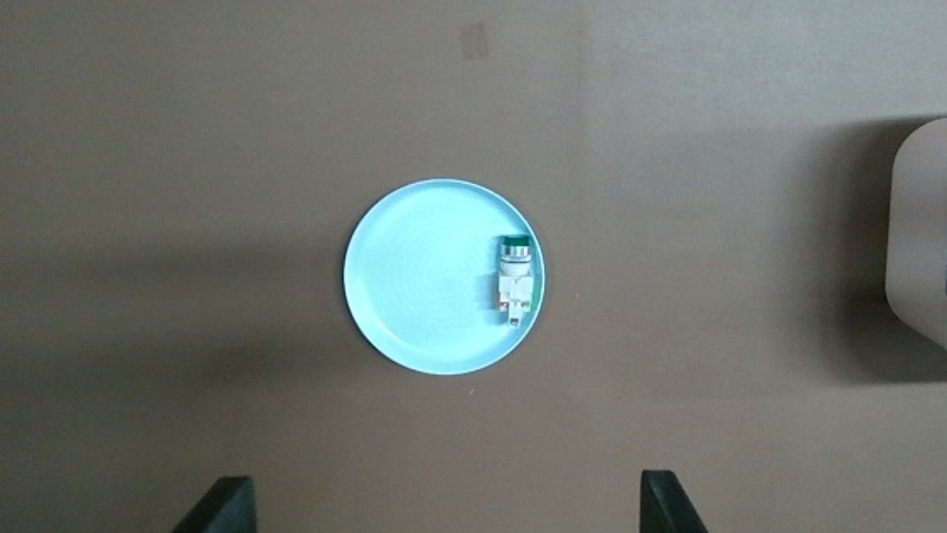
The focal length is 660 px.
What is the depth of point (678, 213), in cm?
60.9
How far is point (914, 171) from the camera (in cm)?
55.3
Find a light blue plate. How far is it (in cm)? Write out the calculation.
Pixel: (422, 260)
Edge pixels: (344, 276), (545, 276)
Span in pixels = 545 − 344 = 201 px
True span ≈ 18.6 cm
Distance from the camera = focal length × true span ÷ span in pixels = 660 × 18.6 ÷ 201 = 61.1 cm
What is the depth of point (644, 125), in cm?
59.5
